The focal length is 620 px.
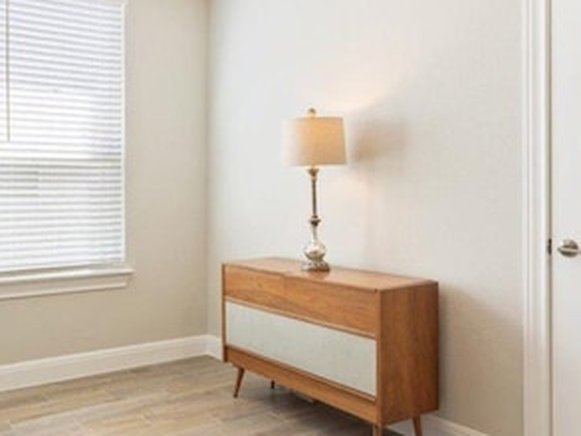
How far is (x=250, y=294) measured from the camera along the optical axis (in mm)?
3429

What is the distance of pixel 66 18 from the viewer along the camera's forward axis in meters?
3.68

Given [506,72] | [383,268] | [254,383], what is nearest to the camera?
[506,72]

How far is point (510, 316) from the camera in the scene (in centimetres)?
276

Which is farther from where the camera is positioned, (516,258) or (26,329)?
(26,329)

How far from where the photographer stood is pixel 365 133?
3.33 m

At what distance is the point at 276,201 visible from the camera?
391 centimetres

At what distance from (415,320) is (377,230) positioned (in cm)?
56

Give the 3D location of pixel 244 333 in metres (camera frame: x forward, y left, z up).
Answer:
(3.48, 0.27, -0.64)

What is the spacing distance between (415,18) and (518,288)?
1313mm

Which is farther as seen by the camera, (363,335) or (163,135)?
(163,135)

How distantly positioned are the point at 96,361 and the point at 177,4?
2.48 m

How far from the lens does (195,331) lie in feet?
14.4

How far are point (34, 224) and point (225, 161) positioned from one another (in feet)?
4.48

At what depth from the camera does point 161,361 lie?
4.18 meters

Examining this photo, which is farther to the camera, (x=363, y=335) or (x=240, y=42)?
(x=240, y=42)

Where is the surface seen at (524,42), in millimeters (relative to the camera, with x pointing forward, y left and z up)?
(2659, -912, 707)

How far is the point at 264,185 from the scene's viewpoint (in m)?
3.99

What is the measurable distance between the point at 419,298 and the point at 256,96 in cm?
178

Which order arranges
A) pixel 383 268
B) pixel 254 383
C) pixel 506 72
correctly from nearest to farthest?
pixel 506 72 < pixel 383 268 < pixel 254 383

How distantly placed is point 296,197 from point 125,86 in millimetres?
1359

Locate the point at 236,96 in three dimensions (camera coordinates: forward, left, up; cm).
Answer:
(417, 38, 83)

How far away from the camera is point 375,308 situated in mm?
2757
